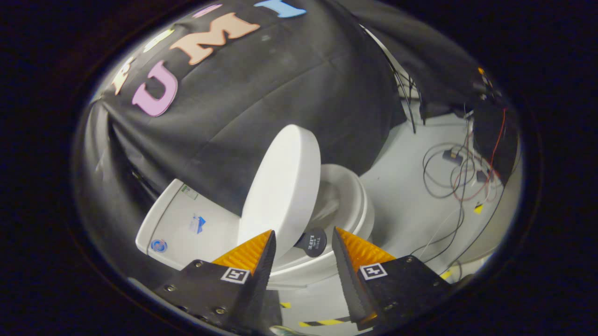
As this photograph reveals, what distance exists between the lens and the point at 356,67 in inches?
20.47

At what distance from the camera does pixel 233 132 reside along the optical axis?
613 mm

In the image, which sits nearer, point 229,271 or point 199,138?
point 229,271

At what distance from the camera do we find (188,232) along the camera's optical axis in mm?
315

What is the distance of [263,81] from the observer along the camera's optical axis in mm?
515

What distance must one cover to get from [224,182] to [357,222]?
693 millimetres

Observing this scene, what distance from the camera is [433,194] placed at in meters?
0.525

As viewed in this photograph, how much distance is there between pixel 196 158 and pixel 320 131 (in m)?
0.630

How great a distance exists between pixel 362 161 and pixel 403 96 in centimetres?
65.1

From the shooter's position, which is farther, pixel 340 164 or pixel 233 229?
pixel 340 164

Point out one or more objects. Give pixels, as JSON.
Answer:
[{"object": "toilet", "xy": [327, 261]}]

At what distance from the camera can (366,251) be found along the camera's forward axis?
93mm

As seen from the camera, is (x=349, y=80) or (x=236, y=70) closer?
(x=236, y=70)

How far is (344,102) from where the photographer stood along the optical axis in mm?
620

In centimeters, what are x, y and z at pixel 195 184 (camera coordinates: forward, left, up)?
(70.8, 60.3, -6.7)

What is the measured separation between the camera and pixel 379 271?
6.1 cm

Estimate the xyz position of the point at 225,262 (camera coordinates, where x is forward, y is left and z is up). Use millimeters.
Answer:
(77, 52, -69)

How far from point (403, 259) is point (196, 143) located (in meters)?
0.815
